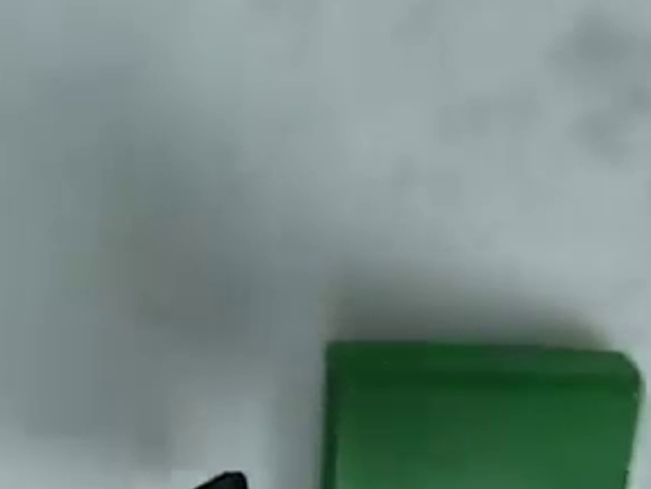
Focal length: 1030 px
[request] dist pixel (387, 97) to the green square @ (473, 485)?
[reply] 0.044 m.
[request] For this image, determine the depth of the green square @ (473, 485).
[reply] 0.116 m.
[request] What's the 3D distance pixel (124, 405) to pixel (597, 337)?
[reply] 0.056 m.
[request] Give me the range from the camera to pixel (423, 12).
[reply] 0.110 m.
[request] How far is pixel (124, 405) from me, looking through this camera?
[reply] 0.122 m.
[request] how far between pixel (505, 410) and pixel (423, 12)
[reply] 0.043 m.
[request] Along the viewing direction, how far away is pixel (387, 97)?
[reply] 0.112 m.
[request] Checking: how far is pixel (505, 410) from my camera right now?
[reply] 0.113 m.
